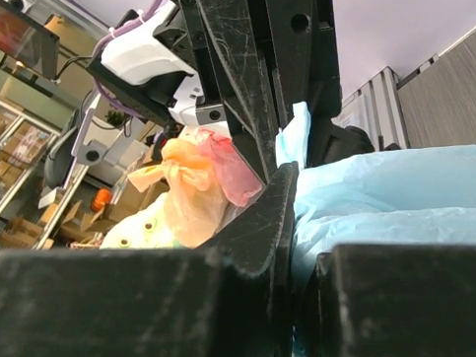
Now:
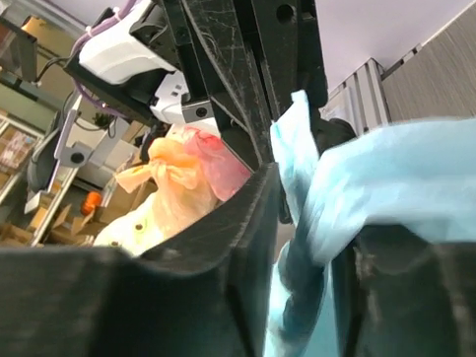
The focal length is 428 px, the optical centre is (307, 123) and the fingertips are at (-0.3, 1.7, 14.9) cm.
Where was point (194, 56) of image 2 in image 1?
[209, 61]
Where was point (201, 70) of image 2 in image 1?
[215, 74]
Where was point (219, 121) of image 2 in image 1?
[230, 125]
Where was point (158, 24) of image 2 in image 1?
[182, 27]
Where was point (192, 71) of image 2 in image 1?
[207, 75]
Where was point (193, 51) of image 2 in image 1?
[209, 56]
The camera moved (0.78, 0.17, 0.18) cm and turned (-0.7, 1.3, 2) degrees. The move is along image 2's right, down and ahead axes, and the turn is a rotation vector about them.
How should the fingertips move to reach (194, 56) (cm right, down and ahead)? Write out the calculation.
In image 1: (209, 61)
Lens distortion: small
With the camera's turn undone = (209, 61) rotated by (0.7, -1.3, -2) degrees = (196, 59)
Shift in y = 59 - 56 = 3 px, too small to triangulate
Depth by eye ~ 21.3 cm
Right of the camera = (x - centre x) * depth / focal length = (194 - 307) * 21.3 / 428 = -5.6 cm
Down from the camera = (y - centre y) * depth / focal length = (56 - 123) * 21.3 / 428 = -3.3 cm
Offset = (right, down, depth) - fingertips = (-5.6, -3.3, 21.3) - (-0.3, 1.7, 14.9) = (-5.3, -5.0, 6.4) cm
Would the fingertips close on that exact spot? no
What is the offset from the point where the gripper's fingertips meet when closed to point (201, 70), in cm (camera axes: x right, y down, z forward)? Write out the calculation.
In image 1: (215, 74)
Lens distortion: small
With the camera's turn undone = (215, 74) rotated by (0.7, -1.3, -2) degrees = (203, 72)
Shift in x = 203 - 201 = 2 px, too small to triangulate
Depth by eye ~ 20.4 cm
Right of the camera = (x - centre x) * depth / focal length = (201 - 307) * 20.4 / 428 = -5.1 cm
Down from the camera = (y - centre y) * depth / focal length = (70 - 123) * 20.4 / 428 = -2.5 cm
Offset = (right, down, depth) - fingertips = (-5.1, -2.5, 20.4) - (-0.3, 1.7, 14.9) = (-4.8, -4.2, 5.5) cm
Would the fingertips close on that exact spot? no
